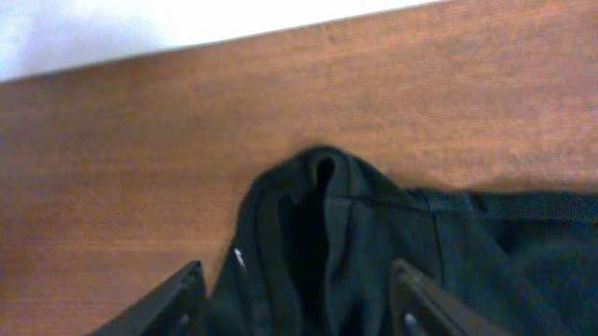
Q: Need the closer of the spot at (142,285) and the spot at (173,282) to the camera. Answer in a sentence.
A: The spot at (173,282) is closer.
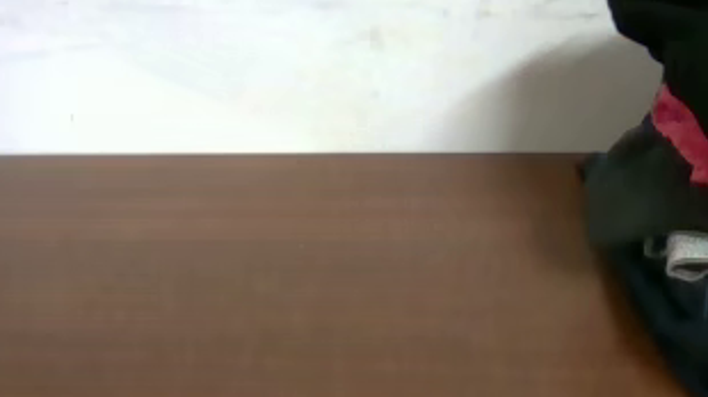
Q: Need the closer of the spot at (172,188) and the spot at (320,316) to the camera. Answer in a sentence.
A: The spot at (320,316) is closer.
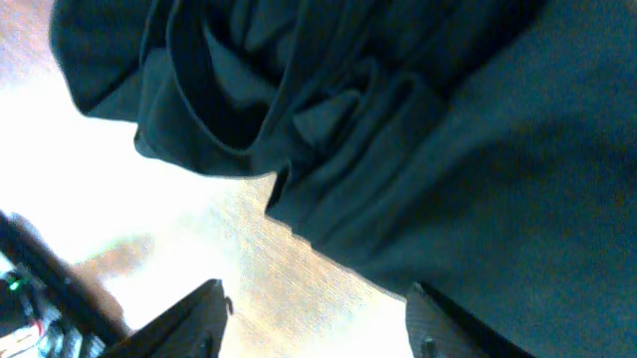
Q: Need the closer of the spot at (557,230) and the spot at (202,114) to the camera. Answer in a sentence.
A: The spot at (557,230) is closer.
